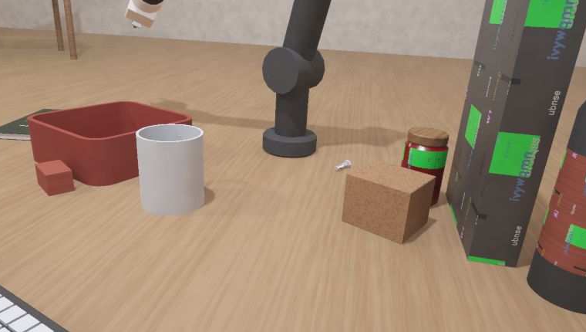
distance from the mug located at [170, 168] to the block located at [55, 177] is roughly 18.4 cm
Along the camera's viewing axis, the bin located at [97, 153] is 60.5 cm out.
The camera is separated from the box located at [388, 200] by 51.4 cm.
Going straight from the bin located at [97, 153] to the spot at [554, 294] covers 58.8 cm.
The depth of the mug located at [170, 168] is 52.8 cm.
